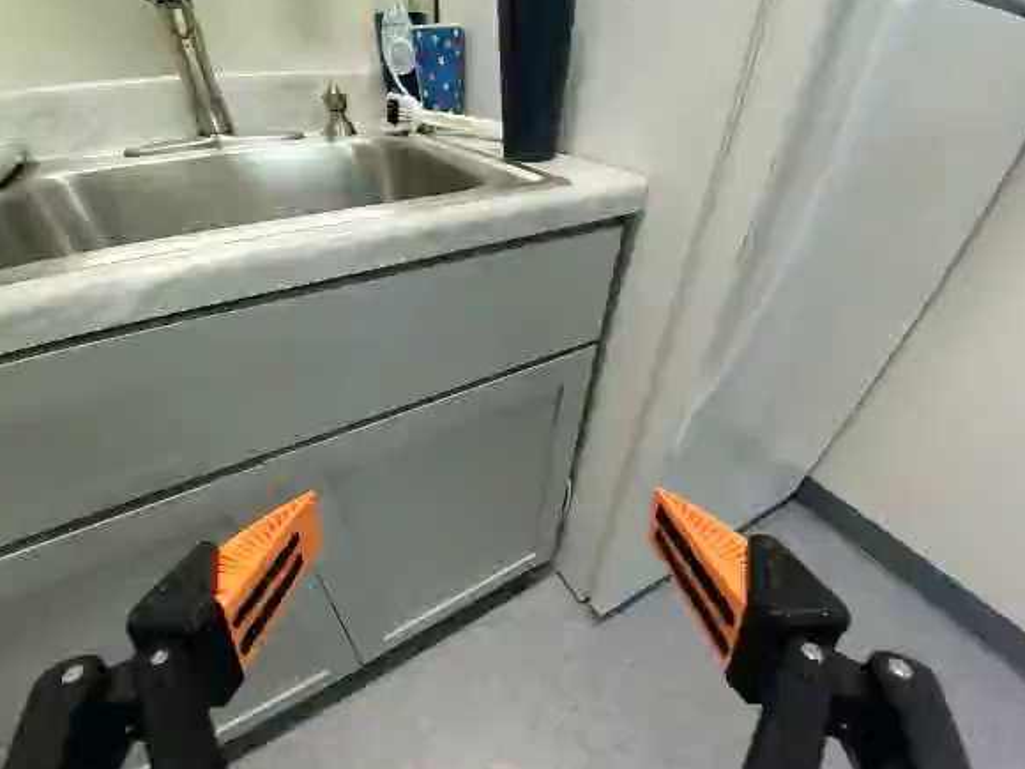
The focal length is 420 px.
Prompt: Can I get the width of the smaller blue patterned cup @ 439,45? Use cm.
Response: 7.5 centimeters

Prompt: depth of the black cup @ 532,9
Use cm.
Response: 43.2 centimeters

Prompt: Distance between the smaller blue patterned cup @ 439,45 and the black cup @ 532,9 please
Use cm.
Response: 29.8 centimeters

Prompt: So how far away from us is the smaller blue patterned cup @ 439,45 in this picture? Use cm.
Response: 65.5 centimeters

